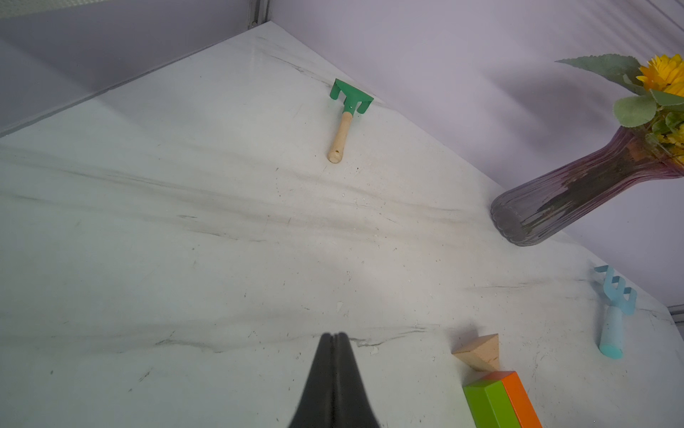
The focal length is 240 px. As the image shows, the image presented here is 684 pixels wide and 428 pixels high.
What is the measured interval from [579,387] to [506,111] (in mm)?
437

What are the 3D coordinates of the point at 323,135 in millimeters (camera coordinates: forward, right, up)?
(386, -21, 113)

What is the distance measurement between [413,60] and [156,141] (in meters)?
0.458

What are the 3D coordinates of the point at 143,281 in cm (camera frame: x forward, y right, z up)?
(20.5, -16.4, -5.6)

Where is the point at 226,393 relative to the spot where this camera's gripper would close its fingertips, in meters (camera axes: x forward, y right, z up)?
(0.095, -0.087, -0.085)

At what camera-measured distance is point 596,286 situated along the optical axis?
491 mm

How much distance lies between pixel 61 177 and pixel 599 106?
2.454ft

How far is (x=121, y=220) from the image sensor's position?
0.221 metres

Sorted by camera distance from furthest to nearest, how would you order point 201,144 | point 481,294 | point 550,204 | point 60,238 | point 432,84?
point 432,84, point 550,204, point 481,294, point 201,144, point 60,238

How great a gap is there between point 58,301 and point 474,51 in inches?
24.41

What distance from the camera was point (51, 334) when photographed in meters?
0.170

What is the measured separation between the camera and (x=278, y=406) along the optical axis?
0.199 m

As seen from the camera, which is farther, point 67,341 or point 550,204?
point 550,204

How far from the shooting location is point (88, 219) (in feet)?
0.691

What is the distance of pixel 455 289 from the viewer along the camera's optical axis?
33.7 centimetres

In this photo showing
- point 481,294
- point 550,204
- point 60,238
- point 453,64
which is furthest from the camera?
point 453,64

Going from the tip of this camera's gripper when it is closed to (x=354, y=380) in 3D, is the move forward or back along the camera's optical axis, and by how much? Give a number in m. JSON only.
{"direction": "back", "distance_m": 0.025}

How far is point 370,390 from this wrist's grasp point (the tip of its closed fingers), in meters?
0.180

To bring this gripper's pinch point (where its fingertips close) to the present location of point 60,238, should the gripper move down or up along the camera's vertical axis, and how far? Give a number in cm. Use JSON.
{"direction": "up", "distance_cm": 2.9}

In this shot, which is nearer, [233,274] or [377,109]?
[233,274]

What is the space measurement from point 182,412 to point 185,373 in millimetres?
23

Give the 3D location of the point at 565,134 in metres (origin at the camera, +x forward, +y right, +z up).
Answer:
(0.459, 0.439, 0.136)

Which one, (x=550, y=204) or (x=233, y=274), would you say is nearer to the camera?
(x=233, y=274)

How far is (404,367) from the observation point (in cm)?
25.5

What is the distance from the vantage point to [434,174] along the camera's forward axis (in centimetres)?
45.6

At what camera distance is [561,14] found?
1.201 feet

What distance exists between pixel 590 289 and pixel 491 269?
0.277 metres
